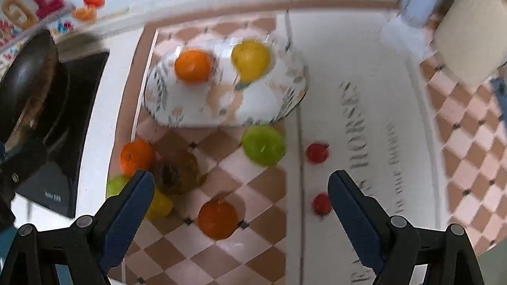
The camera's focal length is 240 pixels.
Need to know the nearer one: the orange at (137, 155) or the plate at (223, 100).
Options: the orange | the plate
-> the orange
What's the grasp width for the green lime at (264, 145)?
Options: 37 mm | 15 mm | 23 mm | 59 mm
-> 59 mm
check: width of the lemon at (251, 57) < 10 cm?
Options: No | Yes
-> Yes
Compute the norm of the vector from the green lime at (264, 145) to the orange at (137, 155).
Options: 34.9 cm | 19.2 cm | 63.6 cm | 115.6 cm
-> 19.2 cm
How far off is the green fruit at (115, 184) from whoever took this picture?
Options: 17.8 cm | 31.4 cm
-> 31.4 cm
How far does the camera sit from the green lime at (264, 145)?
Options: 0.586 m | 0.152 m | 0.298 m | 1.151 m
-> 0.298 m
